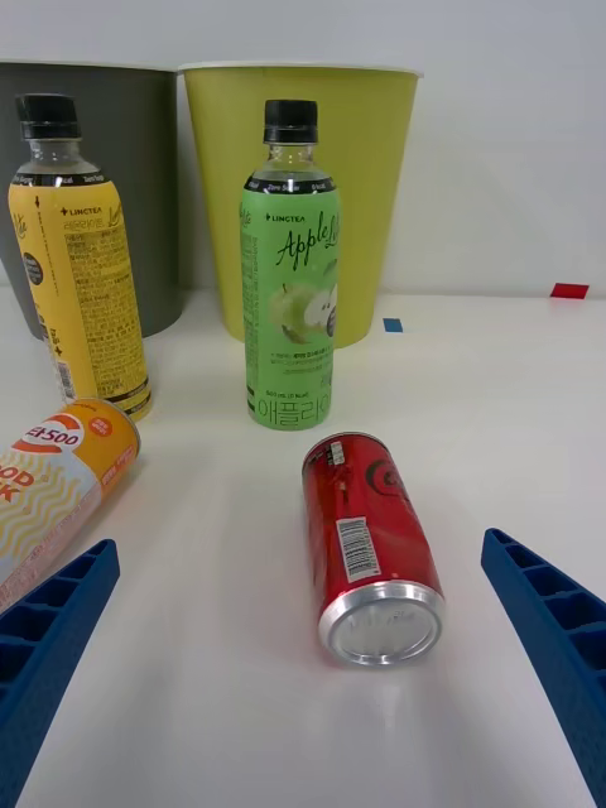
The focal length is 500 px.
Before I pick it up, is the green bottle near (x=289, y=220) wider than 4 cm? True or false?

True

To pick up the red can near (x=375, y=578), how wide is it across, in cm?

Roughly 4.9 cm

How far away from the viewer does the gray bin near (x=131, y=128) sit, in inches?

Roughly 15.3 in

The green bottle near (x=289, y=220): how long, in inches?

Roughly 8.0 in

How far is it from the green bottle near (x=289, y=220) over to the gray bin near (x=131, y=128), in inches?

Roughly 7.9 in

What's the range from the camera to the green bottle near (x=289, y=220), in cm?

Roughly 28.2 cm

